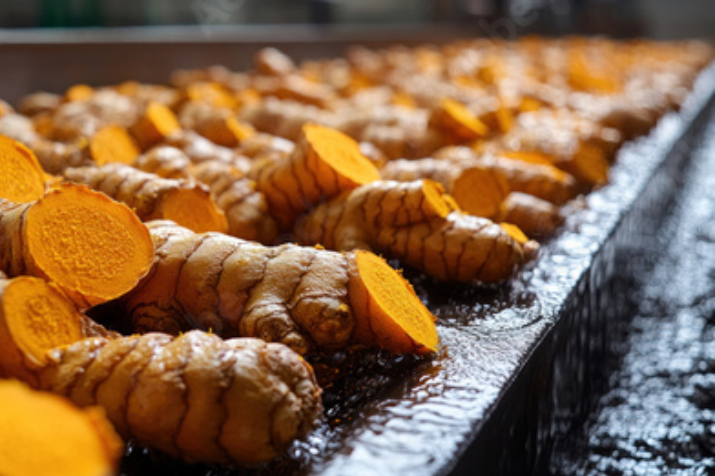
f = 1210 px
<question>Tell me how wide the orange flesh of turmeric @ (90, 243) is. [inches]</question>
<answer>1.0</answer>
